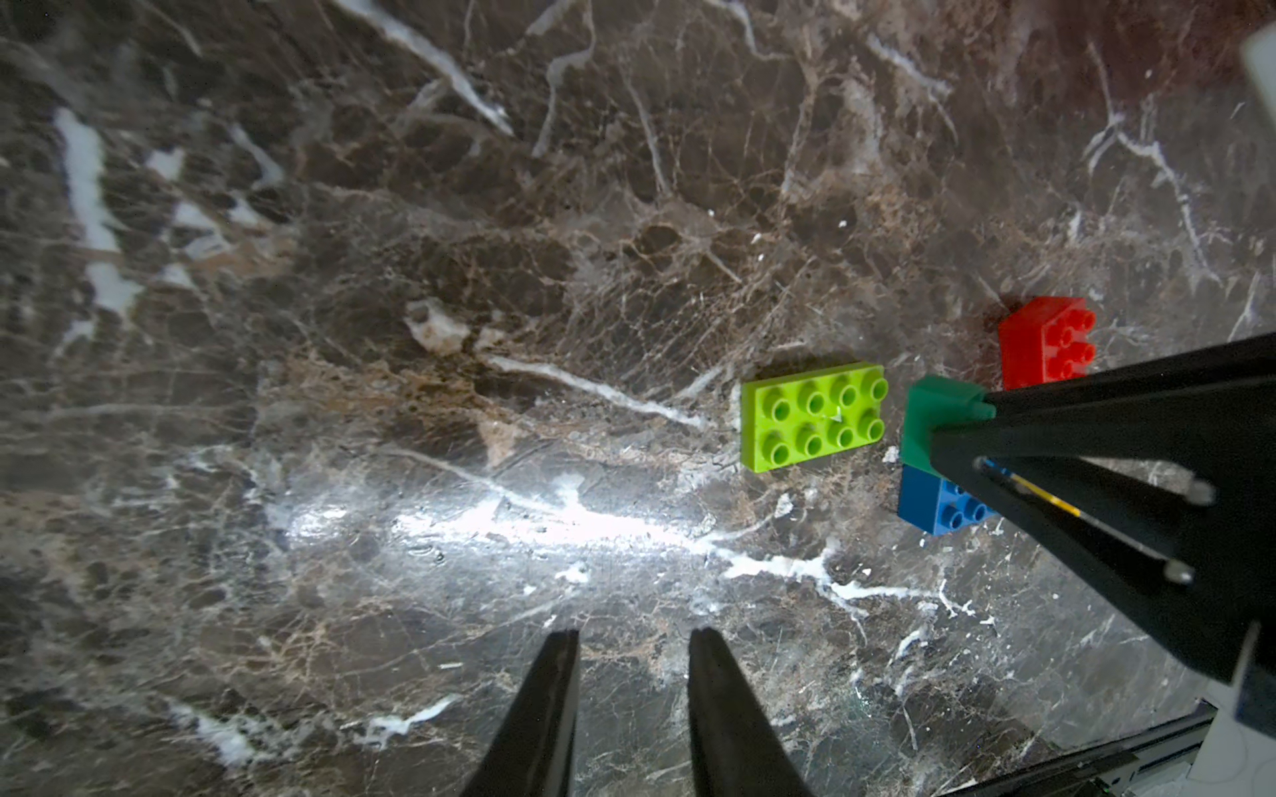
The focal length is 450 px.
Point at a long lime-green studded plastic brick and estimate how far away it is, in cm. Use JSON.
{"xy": [813, 413], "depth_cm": 16.9}
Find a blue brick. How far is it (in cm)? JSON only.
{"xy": [937, 505], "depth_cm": 20.3}
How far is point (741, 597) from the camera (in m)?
0.20
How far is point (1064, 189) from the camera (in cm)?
21.8
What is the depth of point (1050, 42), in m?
0.19
